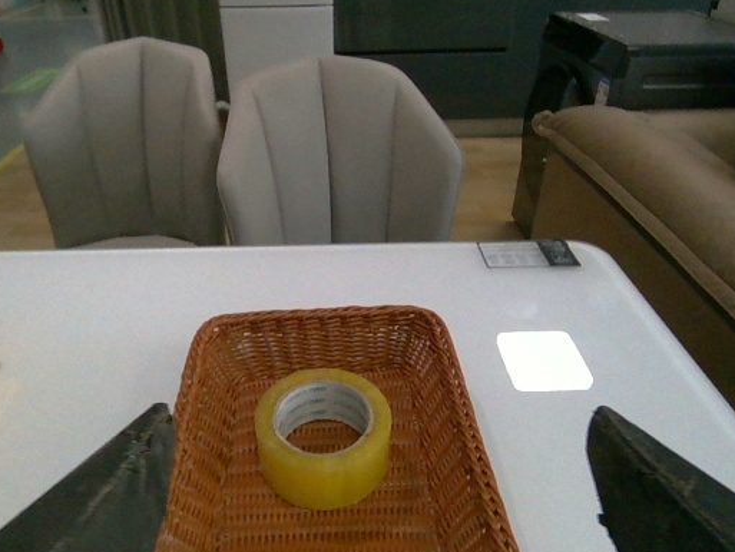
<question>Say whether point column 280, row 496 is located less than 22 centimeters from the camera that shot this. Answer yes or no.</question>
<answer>no</answer>
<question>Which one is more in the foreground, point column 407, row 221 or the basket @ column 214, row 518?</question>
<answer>basket @ column 214, row 518</answer>
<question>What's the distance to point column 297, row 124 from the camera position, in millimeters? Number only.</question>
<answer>1086</answer>
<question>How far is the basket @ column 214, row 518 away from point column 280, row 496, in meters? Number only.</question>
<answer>0.054</answer>
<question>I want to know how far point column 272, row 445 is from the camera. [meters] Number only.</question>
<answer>0.426</answer>
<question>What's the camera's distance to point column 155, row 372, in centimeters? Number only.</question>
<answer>58.3</answer>
